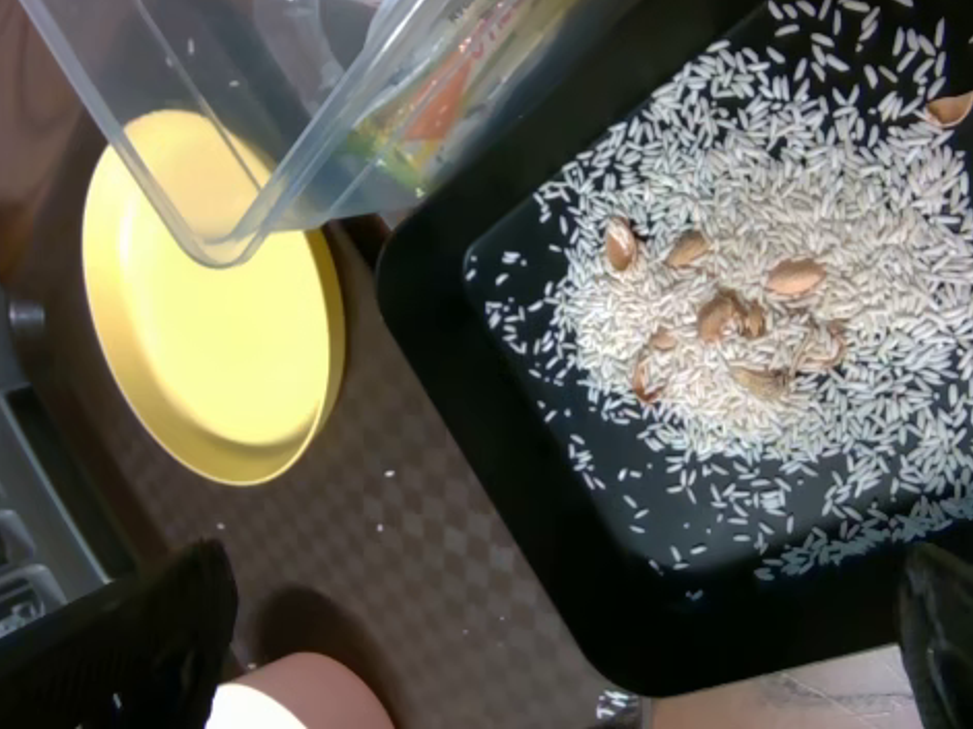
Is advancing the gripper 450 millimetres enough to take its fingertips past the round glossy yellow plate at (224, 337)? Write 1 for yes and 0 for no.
1
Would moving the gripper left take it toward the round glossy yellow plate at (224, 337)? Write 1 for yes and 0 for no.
1
